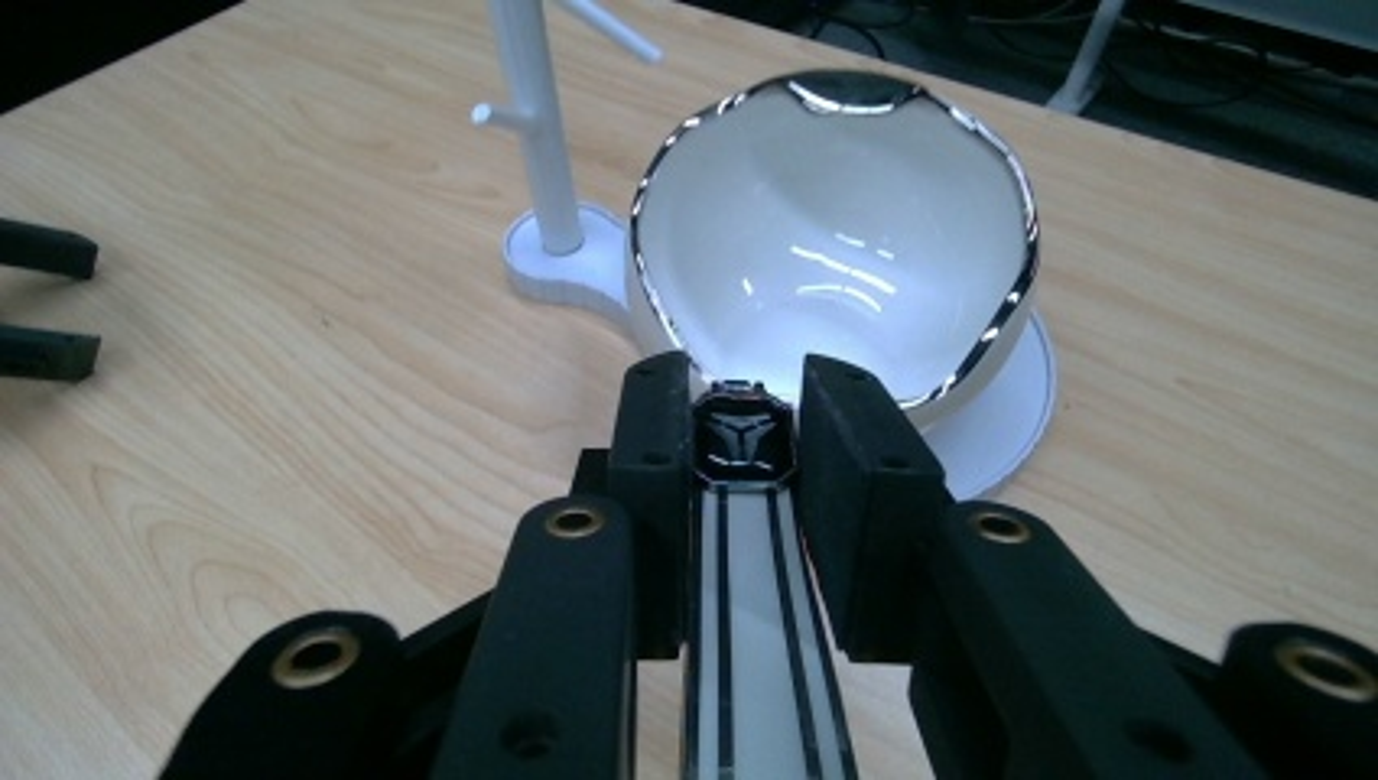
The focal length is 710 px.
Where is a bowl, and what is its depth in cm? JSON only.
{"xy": [833, 225], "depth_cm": 29.0}
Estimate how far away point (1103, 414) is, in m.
0.288
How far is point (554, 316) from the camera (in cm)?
33.3
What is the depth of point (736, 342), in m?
0.278
